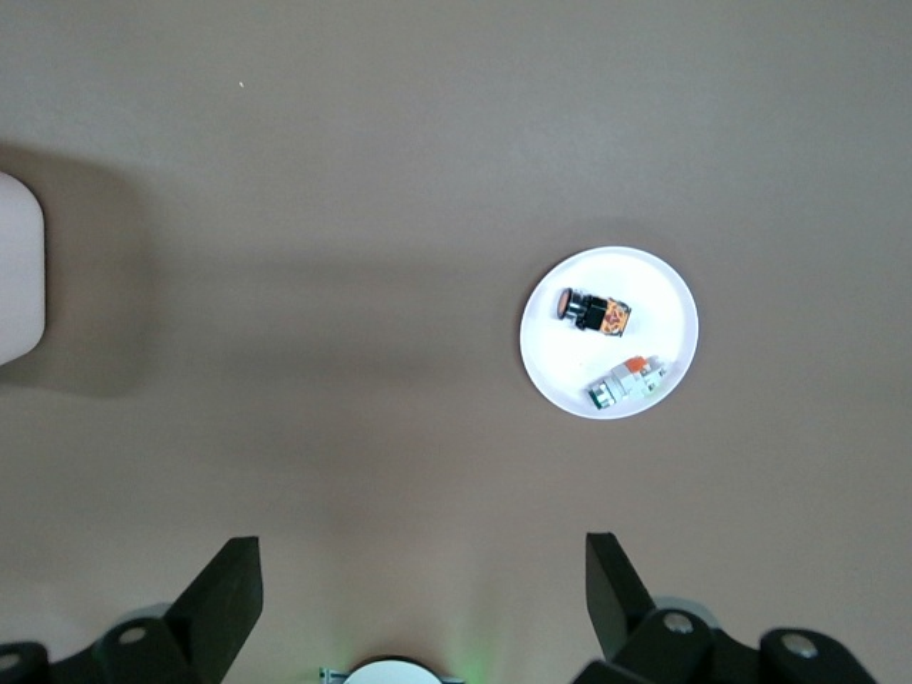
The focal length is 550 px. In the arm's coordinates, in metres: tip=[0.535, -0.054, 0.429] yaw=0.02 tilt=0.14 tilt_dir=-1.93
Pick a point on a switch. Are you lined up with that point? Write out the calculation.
Switch: at (592, 308)
Going straight down, the gripper lands at: (465, 302)
Error right in the image ≈ 0.129 m
Error up in the image ≈ -0.002 m
Image right, in the arm's axes = (cos(yaw), sin(yaw)) = (cos(0.02), sin(0.02)) = (1.000, 0.020)
Image up, in the arm's axes = (-sin(yaw), cos(yaw)) = (-0.020, 1.000)
Move = error right · image right + error up · image up = 0.129 · (1.000, 0.020) + (-0.002) · (-0.020, 1.000) = (0.129, 0.001) m
New position = tip + move = (0.535, -0.054) + (0.129, 0.001) = (0.664, -0.053) m
Distance to move = √(0.129² + 0.001²) = 0.129 m
Lined up (within 0.02 m)? 0.129 ≥ 0.02, so no
